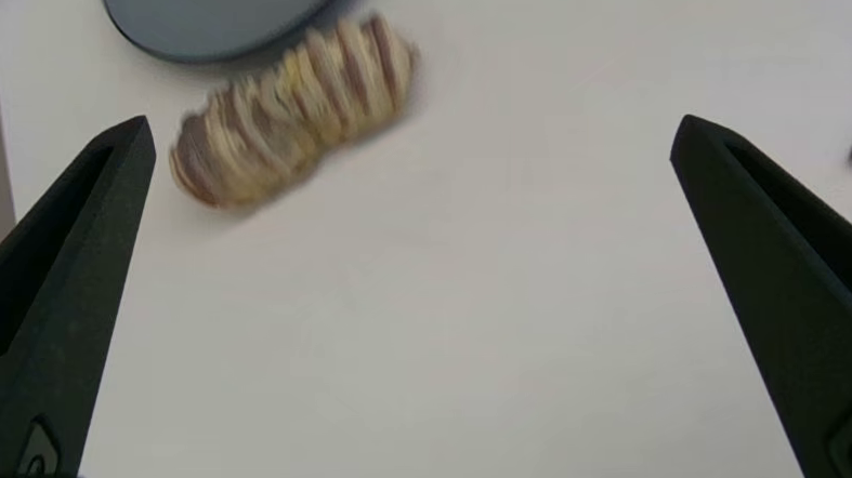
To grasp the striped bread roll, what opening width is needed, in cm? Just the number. 5.8
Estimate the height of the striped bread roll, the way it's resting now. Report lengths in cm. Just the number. 4.5
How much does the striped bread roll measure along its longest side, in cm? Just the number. 15.0
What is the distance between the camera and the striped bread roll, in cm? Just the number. 37.8
